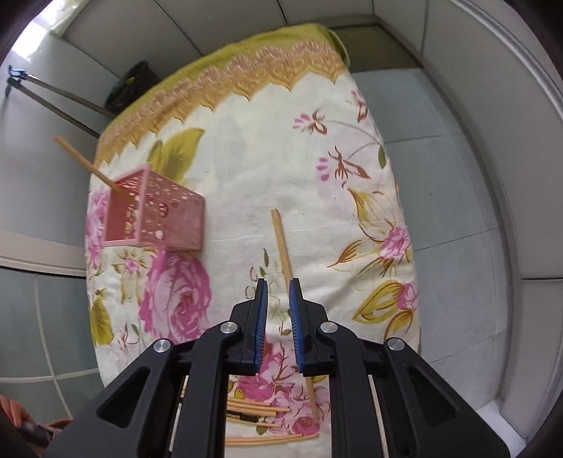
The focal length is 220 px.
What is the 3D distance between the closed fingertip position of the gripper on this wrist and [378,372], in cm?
7.8

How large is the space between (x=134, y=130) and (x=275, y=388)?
0.513 metres

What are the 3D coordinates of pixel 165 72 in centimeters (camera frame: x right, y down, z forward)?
(-54.0, -77.6, 72.9)

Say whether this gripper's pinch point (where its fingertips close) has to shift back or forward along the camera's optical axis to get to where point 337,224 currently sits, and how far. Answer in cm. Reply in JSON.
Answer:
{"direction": "forward", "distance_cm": 7.8}

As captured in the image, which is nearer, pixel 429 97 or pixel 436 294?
pixel 436 294

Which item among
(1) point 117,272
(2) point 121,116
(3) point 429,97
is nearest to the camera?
(1) point 117,272

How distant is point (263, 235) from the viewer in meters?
0.231

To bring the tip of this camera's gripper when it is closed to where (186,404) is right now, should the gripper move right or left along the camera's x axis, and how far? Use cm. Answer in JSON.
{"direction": "left", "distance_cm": 2.6}

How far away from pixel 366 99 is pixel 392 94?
0.099 meters

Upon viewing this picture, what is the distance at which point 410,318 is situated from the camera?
0.168m

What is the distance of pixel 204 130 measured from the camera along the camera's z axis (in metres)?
0.285

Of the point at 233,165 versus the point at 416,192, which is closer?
the point at 233,165

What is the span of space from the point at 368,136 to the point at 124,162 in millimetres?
430

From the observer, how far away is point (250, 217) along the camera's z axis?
240 millimetres

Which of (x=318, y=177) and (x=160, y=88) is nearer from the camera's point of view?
(x=318, y=177)

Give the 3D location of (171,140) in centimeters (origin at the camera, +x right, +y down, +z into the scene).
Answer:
(-17.5, -15.3, 30.5)

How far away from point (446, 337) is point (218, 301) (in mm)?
555

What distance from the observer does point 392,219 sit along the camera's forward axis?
0.191 m

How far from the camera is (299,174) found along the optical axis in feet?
0.753

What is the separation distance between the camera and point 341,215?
20.8cm

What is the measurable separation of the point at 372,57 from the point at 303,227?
820mm

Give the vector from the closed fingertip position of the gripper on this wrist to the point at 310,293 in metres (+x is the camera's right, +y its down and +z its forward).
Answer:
(0.030, 0.022, 0.074)

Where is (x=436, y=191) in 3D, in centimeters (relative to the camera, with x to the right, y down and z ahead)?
(41.6, -11.0, 45.0)

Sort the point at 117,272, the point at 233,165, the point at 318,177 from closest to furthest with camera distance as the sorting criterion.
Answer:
the point at 318,177 → the point at 233,165 → the point at 117,272

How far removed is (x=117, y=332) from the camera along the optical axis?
0.934 feet

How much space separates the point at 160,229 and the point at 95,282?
32.2 centimetres

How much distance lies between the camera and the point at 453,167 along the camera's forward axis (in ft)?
1.436
